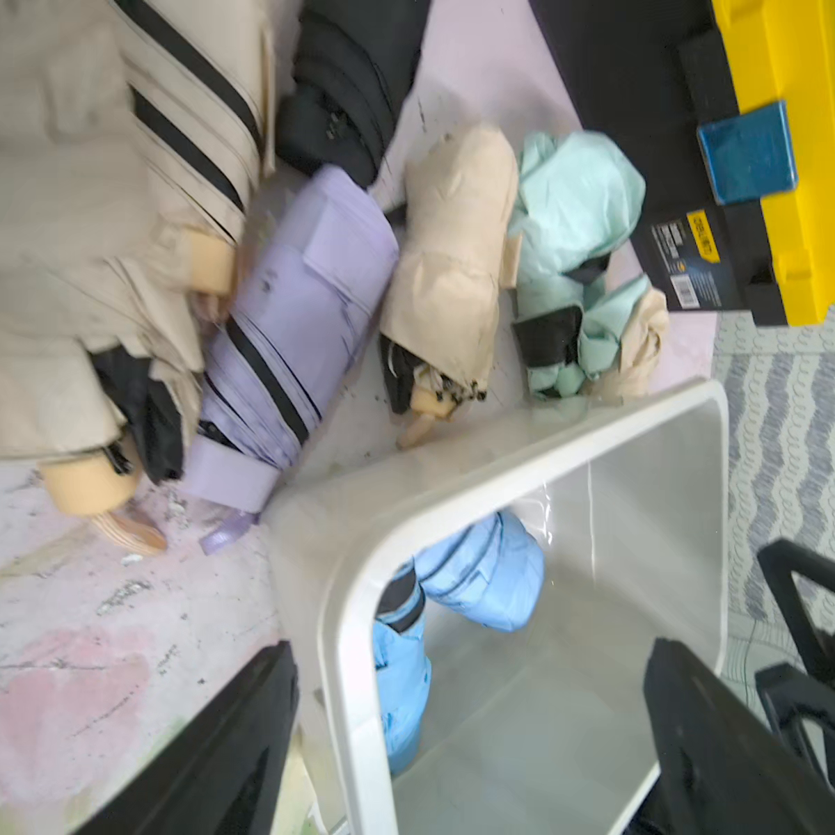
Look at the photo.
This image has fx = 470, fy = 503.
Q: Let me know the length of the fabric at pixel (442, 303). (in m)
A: Around 0.145 metres, longest side.
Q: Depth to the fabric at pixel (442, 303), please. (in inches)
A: The depth is 10.2 inches.
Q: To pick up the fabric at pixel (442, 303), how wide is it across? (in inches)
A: Around 2.4 inches, I'd say.
